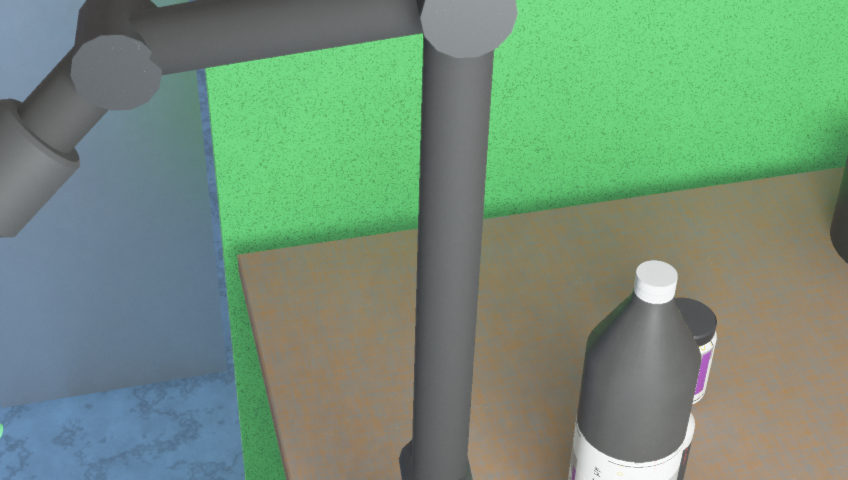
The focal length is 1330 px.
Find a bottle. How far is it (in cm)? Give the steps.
Position in the image: (637, 386)
Opposite edges: (583, 366), (696, 381)
Span in pixels = √((696 - 583)² + (381 - 366)²) = 114 px
True span ≈ 8.5 cm
Distance = focal length · true span / span in pixels = 1330 · 8.5 / 114 = 99.2 cm
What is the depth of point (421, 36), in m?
1.41
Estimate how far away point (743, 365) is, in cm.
134.1
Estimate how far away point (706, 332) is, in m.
1.24
